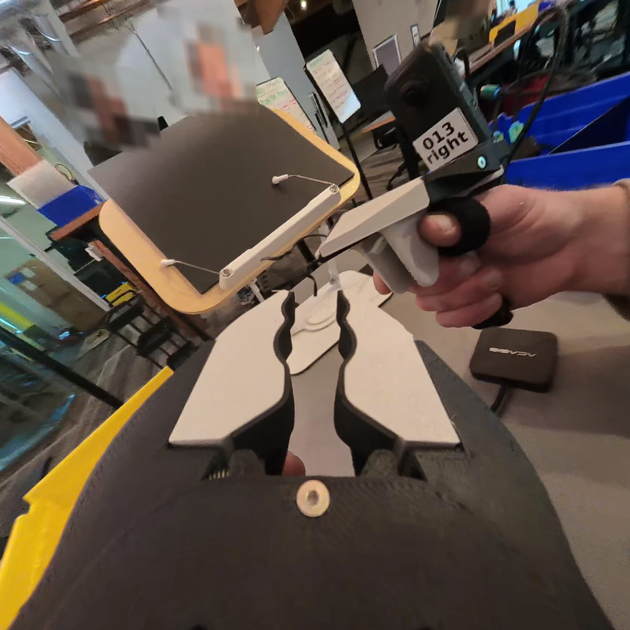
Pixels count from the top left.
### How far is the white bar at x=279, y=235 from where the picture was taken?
13.3 inches

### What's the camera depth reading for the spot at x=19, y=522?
11.3 inches

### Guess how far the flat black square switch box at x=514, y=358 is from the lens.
9.7 inches

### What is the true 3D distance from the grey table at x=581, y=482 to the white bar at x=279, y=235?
13.7 inches

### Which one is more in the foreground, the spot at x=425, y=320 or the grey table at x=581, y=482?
The grey table at x=581, y=482

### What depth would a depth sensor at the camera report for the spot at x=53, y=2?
85.4 inches

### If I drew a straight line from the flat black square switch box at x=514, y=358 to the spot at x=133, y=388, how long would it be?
121.9 inches

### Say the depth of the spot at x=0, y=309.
158.0 inches

